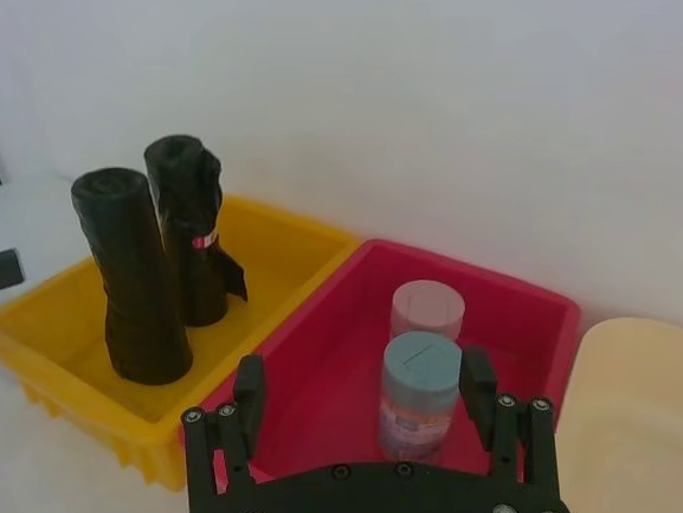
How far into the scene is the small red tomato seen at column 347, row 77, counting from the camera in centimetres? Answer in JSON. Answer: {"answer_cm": null}
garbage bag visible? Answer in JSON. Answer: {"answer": true}
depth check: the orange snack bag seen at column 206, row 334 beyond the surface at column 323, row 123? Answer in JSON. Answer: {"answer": null}
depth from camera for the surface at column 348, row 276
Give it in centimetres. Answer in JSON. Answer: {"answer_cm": 37.2}
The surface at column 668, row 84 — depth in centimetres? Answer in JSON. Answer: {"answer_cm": 26.3}
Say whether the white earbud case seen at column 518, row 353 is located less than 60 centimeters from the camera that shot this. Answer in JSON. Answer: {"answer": null}
